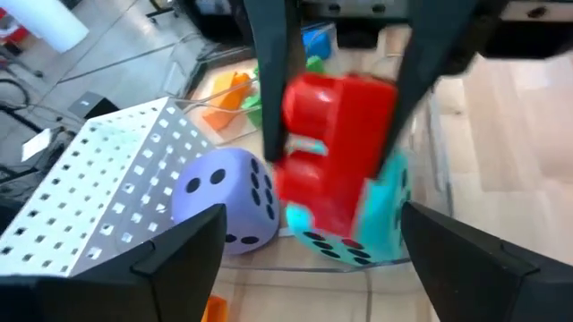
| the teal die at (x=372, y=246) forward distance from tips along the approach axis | 6.4 centimetres |
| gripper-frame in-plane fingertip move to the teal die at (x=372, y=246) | right: 4.5 centimetres, down: 6.1 centimetres |
